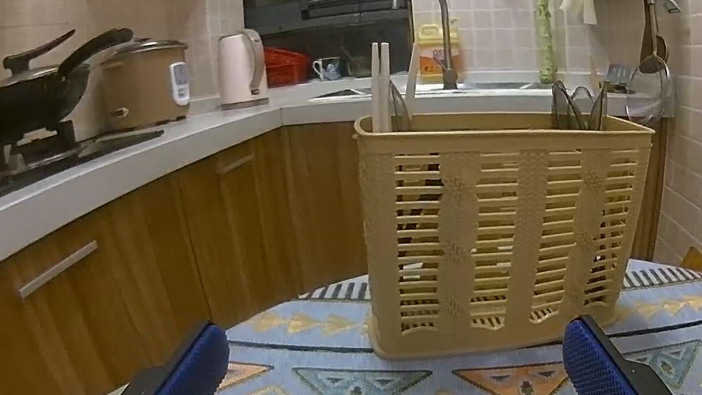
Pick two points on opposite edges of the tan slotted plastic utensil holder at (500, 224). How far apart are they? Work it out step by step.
Physical size: about 16.3 cm
Edge pixels: (503, 113), (517, 347)
Size in the image = sqrt((517 - 503)^2 + (347 - 113)^2) = 234 px
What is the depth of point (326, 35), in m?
1.581
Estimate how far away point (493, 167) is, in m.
0.225
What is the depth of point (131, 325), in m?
0.516
